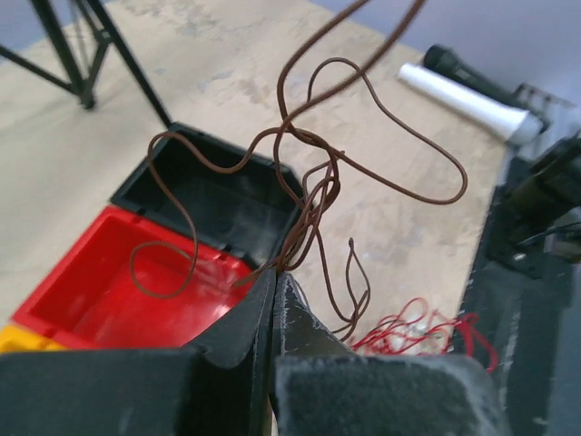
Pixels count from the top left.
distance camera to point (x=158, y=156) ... 0.37 m.
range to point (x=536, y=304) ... 0.42 m.
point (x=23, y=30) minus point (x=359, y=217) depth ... 0.08 m.
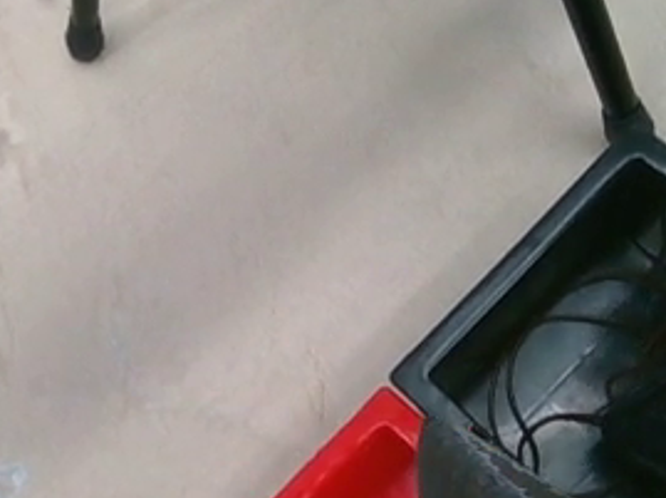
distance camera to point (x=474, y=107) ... 0.43 m.
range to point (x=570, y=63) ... 0.43 m.
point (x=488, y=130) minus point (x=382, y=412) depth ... 0.11 m.
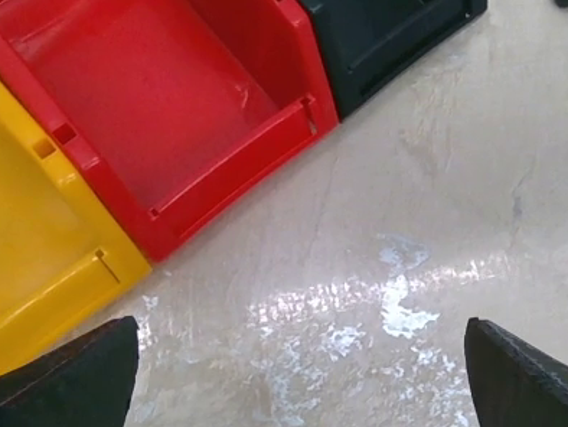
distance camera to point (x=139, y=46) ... 0.33 m.
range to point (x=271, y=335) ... 0.30 m.
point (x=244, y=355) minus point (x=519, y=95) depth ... -0.06 m.
